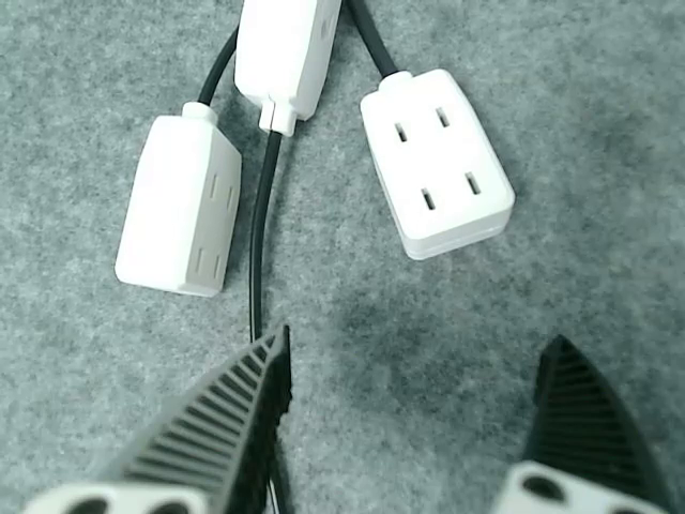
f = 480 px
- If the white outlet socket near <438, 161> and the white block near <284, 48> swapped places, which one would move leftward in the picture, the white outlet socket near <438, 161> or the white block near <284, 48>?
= the white outlet socket
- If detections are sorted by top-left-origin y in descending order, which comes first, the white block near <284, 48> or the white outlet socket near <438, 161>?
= the white outlet socket
